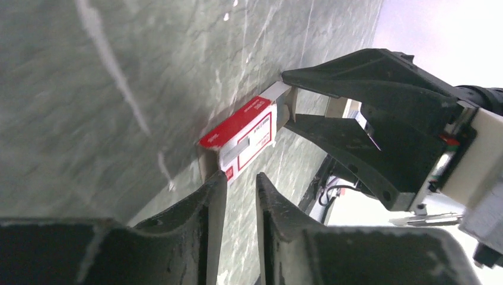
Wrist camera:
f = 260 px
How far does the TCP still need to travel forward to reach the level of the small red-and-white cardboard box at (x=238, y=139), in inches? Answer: 0.9 inches
